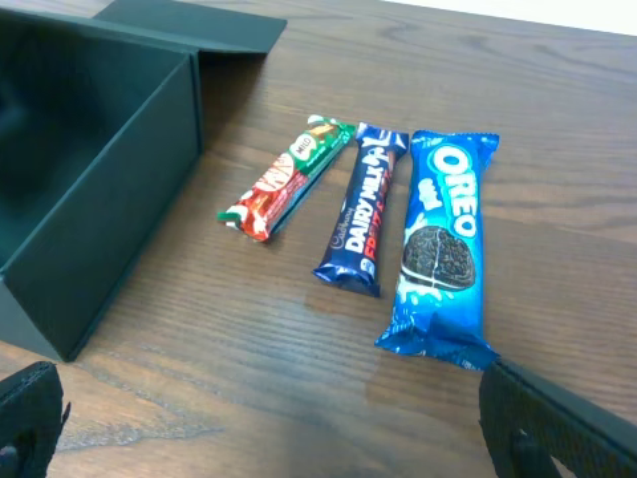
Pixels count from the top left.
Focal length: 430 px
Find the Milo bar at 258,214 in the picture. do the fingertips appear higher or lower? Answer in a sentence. The fingertips are lower in the picture.
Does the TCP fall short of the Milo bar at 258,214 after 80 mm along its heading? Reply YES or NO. YES
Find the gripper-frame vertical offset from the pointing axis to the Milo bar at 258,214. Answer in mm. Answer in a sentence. Shift 24 mm down.
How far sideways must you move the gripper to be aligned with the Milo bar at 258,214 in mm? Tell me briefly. Looks like 5 mm to the left.
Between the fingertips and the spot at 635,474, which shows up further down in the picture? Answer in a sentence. The spot at 635,474 is further down in the picture.
